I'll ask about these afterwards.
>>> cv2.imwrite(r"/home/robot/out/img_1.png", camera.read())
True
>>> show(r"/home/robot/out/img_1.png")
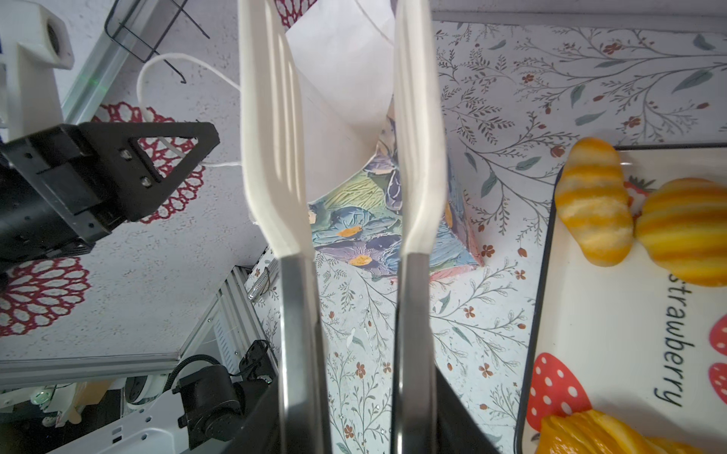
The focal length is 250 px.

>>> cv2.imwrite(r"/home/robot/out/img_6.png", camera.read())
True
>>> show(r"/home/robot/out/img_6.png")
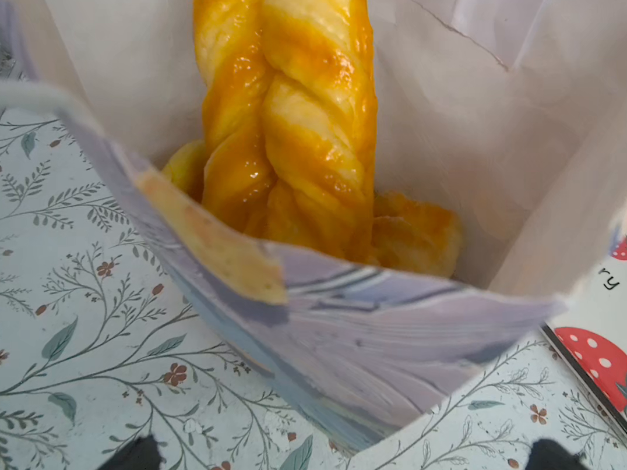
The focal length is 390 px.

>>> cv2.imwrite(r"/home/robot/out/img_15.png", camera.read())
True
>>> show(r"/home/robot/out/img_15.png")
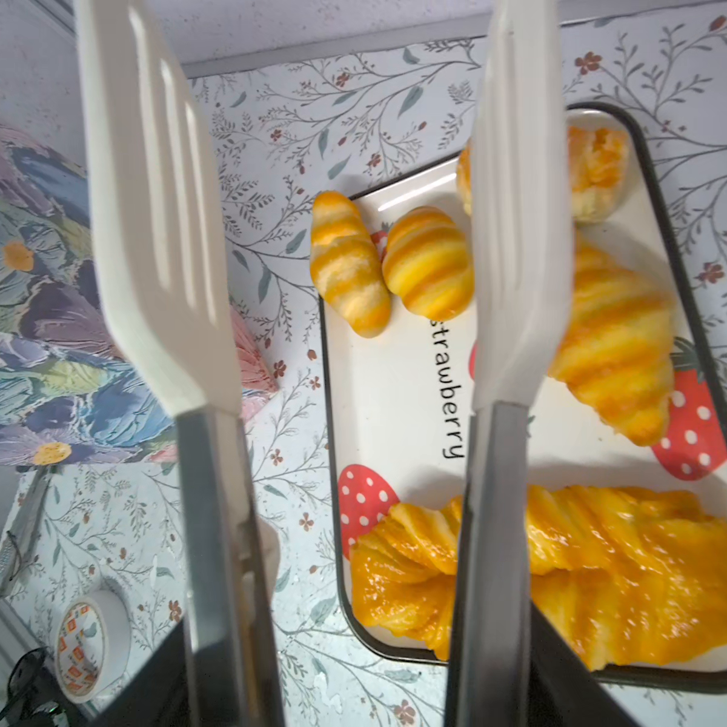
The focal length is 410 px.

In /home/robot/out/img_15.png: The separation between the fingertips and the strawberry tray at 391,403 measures 24.6cm.
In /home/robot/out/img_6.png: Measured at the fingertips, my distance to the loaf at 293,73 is 11.7cm.
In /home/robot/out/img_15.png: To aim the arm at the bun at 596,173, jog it 15.3cm to the right and 6.7cm up.
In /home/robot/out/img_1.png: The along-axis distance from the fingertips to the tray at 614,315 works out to 12.3cm.
